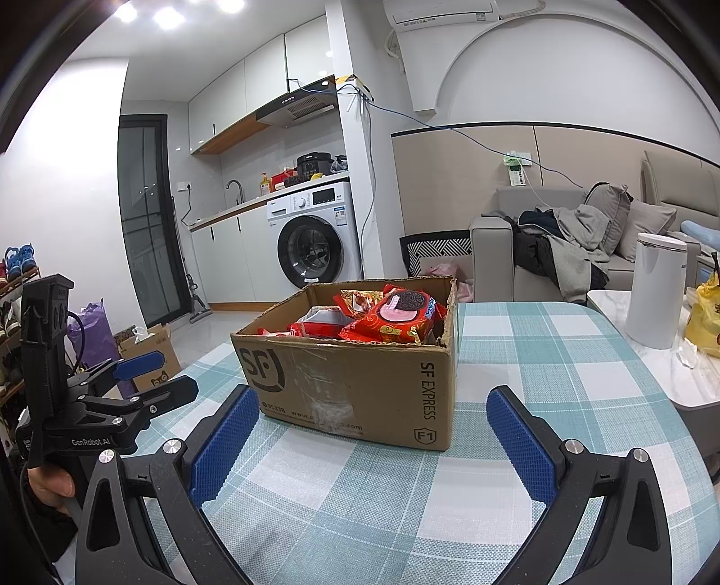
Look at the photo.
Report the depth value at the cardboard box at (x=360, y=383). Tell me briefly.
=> Looking through the camera, the cardboard box at (x=360, y=383) is about 0.7 ft away.
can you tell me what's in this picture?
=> an open cardboard box of brightly wrapped packets sits on a checked tablecloth between gripper jaws, with a kitchen area, a washing machine and a sofa behind it.
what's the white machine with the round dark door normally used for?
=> it's used for washing clothes.
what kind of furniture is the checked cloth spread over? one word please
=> table
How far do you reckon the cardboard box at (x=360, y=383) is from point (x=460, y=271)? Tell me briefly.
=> The actual distance between the cardboard box at (x=360, y=383) and point (x=460, y=271) is close to 6.5 ft.
